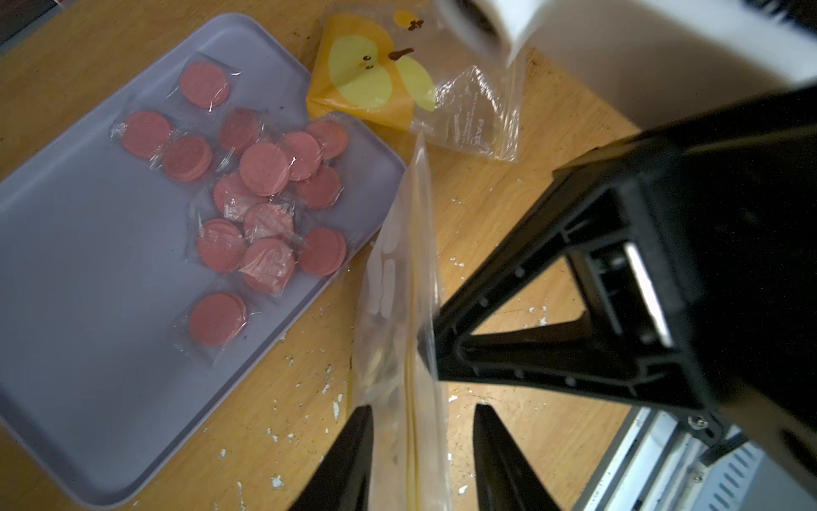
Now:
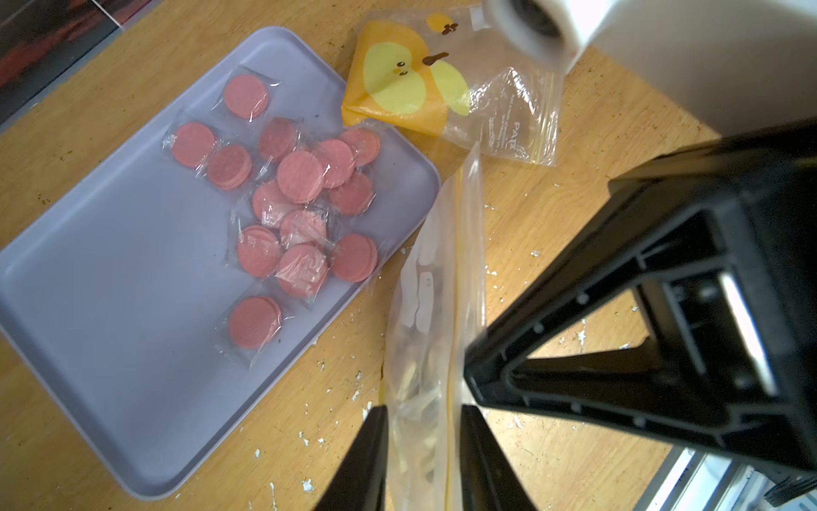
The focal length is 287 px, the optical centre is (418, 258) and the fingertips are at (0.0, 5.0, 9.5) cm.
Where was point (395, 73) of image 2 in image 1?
[362, 67]
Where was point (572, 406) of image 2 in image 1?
[516, 372]
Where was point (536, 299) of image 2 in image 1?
[482, 276]
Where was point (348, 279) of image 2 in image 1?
[316, 273]
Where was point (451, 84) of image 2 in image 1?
[416, 79]
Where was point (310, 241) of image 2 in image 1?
[276, 235]
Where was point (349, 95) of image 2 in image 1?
[314, 87]
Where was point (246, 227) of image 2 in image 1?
[207, 220]
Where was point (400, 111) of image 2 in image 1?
[366, 105]
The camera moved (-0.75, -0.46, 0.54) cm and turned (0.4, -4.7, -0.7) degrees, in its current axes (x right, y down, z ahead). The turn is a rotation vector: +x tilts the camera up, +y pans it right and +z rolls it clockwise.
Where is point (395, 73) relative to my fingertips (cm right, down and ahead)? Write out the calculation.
Same point in image 1: (362, 67)
Lens distortion: small
Without the rotation = (362, 67) rotated by (-0.4, 4.7, 0.7) degrees = (389, 72)
Parallax in x = 389 − 395 = -6 px, too small to triangulate
Estimated depth ≈ 25.2 cm
Right of the camera ≈ -2.0 cm
Down from the camera ≈ -15.2 cm
Offset = (right, down, depth) − fingertips = (-2.0, -15.2, 25.2) − (0.0, 5.0, 9.5) = (-2.0, -20.2, 15.7) cm
Between the fingers? no
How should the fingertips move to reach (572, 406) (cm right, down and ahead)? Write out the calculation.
Same point in image 1: (516, 372)
Lens distortion: small
Without the rotation = (516, 372) rotated by (-0.4, 4.7, 0.7) degrees = (542, 379)
Parallax in x = 542 − 572 = -30 px
Pixels from centre = 542 − 418 = 124 px
Depth = (focal length × move right − pixels from centre × move ahead) ÷ parallax = (287 × (-0.75) − 124 × 0.54) ÷ (-30) = (-215.25 − 66.96) ÷ (-30) = -282.21 ÷ (-30) = 9.4 cm
Right of the camera ≈ 5.1 cm
Down from the camera ≈ 4.5 cm
Offset = (right, down, depth) − fingertips = (5.1, 4.5, 9.4) − (0.0, 5.0, 9.5) = (5.1, -0.5, -0.1) cm
Between the fingers? no
